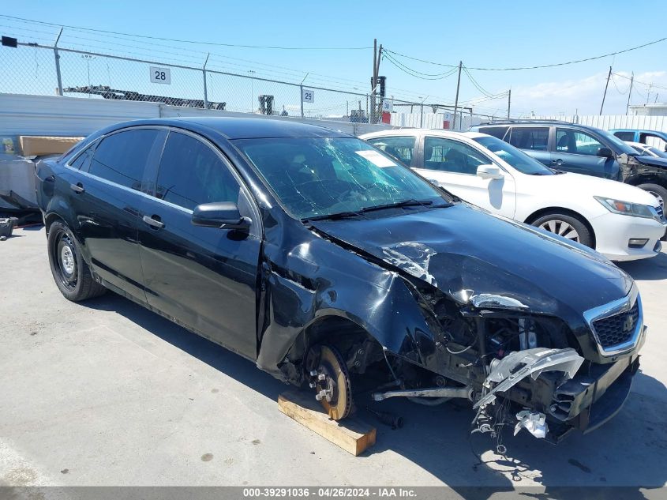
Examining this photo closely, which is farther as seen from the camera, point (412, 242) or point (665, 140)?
point (665, 140)

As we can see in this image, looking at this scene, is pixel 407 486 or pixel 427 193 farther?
pixel 427 193

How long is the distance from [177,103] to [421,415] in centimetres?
1193

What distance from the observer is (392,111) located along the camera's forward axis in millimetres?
21734

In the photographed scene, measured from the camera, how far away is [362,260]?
105 inches

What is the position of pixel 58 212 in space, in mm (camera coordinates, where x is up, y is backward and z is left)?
(336, -4680, 2489)

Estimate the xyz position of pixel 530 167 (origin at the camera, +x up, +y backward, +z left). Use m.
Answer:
(1.12, -6.96, -2.65)

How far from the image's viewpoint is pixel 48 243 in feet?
16.6

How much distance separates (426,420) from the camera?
10.7ft

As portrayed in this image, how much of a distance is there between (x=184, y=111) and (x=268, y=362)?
10.8 metres

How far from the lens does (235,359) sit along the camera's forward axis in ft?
13.0

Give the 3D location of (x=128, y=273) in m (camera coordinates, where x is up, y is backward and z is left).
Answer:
(-0.18, -3.99, 1.59)

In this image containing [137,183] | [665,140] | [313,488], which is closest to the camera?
[313,488]

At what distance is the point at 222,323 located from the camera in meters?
3.28

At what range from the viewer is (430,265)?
2.61 meters

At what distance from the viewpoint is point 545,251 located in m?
3.02

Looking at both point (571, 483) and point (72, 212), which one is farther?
point (72, 212)

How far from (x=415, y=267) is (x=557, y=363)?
0.78 meters

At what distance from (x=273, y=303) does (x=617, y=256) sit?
16.1ft

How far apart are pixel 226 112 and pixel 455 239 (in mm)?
11360

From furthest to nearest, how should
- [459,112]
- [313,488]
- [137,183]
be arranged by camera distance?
[459,112], [137,183], [313,488]

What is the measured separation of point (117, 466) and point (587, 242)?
5.55 m

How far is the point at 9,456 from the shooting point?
2799 millimetres
